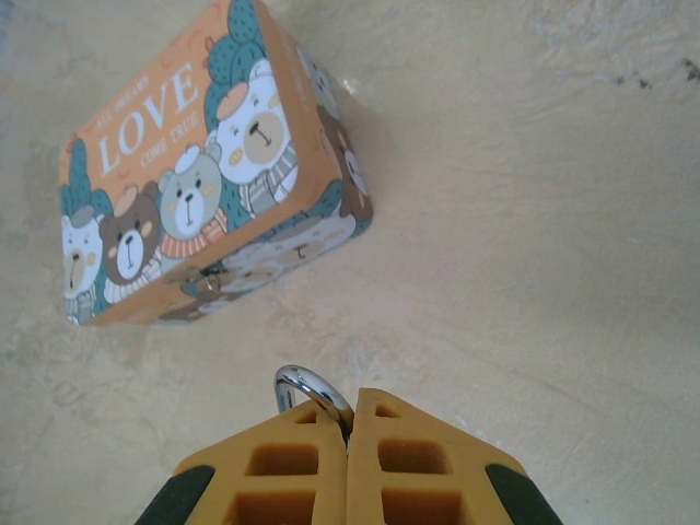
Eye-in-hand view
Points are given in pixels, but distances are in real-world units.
range pixel (666,445) to pixel (81,432) - 387 mm
measured depth of pixel (200,54) - 222 mm
pixel (666,445) observed depth - 158 mm
